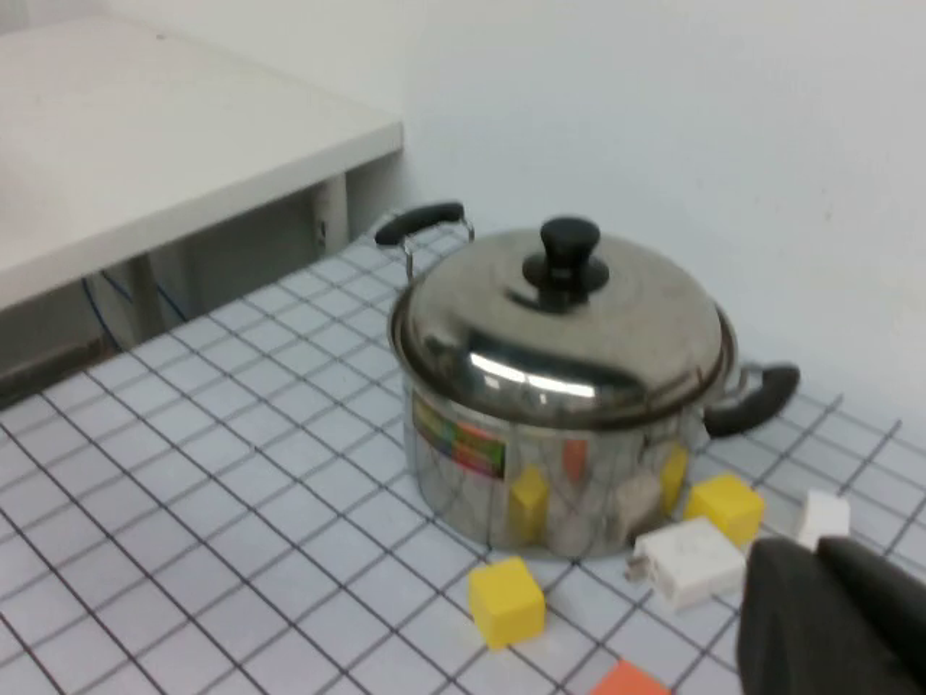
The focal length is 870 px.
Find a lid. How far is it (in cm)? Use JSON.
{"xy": [579, 330], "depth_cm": 50.1}
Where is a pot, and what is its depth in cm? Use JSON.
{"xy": [485, 442], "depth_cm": 50.5}
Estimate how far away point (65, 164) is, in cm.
85.8
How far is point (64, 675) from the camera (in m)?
0.490
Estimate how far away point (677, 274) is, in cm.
56.1
